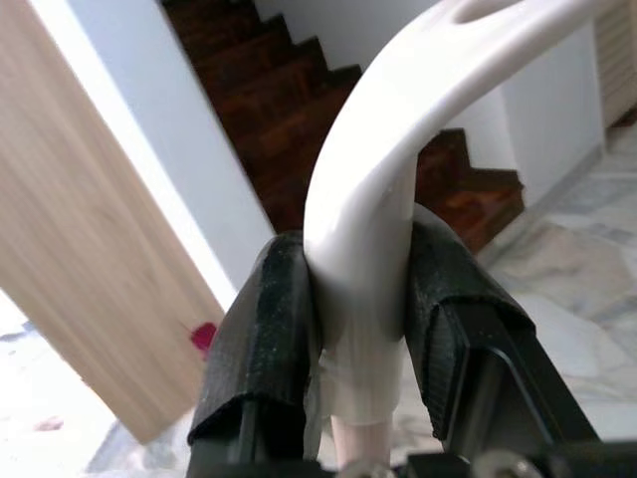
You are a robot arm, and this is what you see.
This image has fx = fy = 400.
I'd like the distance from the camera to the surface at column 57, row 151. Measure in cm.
101.2 centimetres
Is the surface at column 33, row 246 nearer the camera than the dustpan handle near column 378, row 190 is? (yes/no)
no
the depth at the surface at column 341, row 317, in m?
0.079 metres
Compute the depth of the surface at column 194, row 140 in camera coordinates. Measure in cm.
80.8 centimetres
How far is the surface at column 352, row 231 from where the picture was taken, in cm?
6.6 centimetres
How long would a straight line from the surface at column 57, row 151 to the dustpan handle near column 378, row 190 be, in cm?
117.9 centimetres
